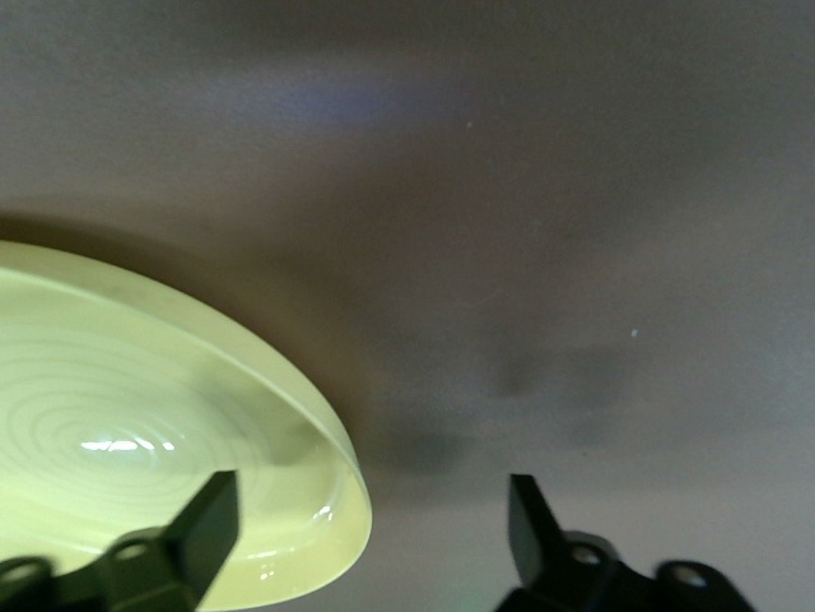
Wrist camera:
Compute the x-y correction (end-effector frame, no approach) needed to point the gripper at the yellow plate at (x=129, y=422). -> 7.7 centimeters left, 2.5 centimeters up
